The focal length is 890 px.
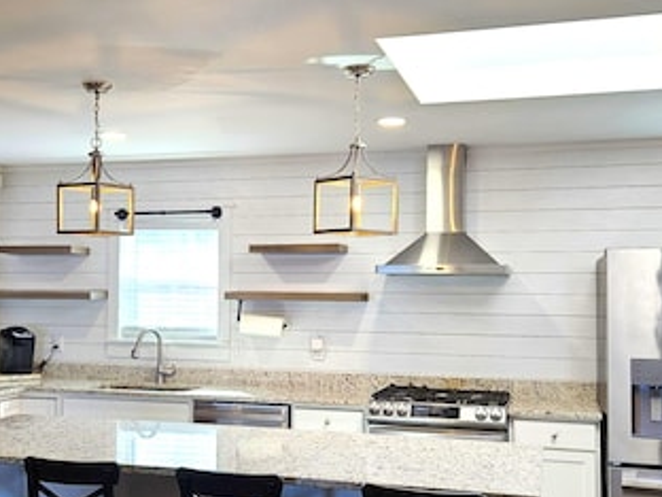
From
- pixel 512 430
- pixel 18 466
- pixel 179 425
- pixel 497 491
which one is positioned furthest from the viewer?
pixel 512 430

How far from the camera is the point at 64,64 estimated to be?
351 cm

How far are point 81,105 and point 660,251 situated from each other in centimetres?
306

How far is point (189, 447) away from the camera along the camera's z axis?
11.7ft

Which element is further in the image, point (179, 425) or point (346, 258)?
point (346, 258)

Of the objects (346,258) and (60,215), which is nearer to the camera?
(60,215)

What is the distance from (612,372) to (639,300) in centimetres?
41

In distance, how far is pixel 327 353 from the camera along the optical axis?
5.99 meters

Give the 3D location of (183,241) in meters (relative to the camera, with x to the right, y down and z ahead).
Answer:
(-1.06, -0.05, 6.30)

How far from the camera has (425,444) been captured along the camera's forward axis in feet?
12.3

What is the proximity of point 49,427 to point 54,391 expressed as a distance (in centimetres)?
198

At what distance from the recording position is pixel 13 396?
5.78 metres

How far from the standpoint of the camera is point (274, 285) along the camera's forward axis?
20.1 feet

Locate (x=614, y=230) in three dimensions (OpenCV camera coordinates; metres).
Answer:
(1.68, -0.10, 5.59)

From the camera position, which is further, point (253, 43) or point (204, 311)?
point (204, 311)

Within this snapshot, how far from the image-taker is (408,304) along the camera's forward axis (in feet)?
19.3

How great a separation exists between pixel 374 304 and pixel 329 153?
3.40 ft

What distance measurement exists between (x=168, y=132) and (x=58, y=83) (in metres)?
1.28

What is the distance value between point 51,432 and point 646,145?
3806mm

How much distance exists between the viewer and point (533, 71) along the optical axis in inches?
170

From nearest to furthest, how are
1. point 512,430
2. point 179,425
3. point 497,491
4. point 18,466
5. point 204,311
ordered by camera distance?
point 497,491, point 18,466, point 179,425, point 512,430, point 204,311

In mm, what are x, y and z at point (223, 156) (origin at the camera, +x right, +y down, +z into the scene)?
(-740, -630, 6078)

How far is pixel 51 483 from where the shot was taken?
325cm
